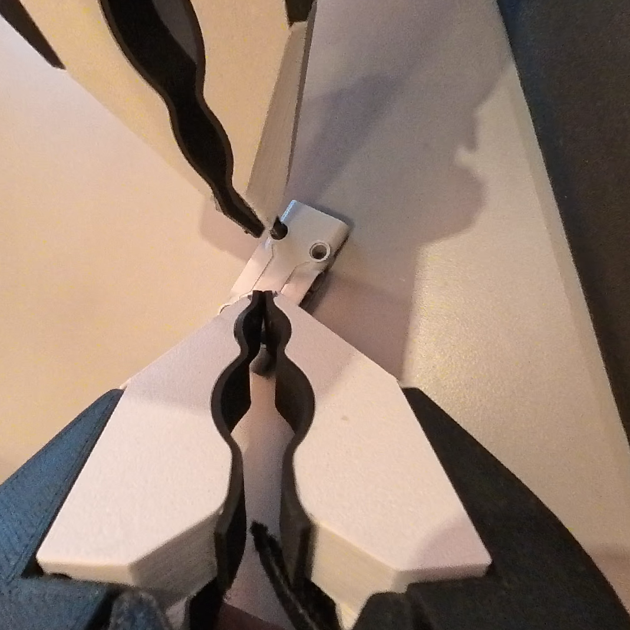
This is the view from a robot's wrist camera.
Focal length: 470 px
how far away is the point at x=322, y=170 from the camera in this shot
Round it.
=> about 17cm
Is the separation between the point at x=190, y=209 and the camera under 8.9cm?
=> no
Please tell me whether the point at x=263, y=451 or the point at x=287, y=43 is farther from the camera.
=> the point at x=263, y=451
Which of the two, the point at x=353, y=396 or the point at x=361, y=53, is further from the camera?
=> the point at x=361, y=53
Distance between the point at x=361, y=53 and the point at x=322, y=170 please
Round it.
=> about 5cm
I want to know how far the point at x=2, y=435 is from the camera. Round it.
=> about 17cm
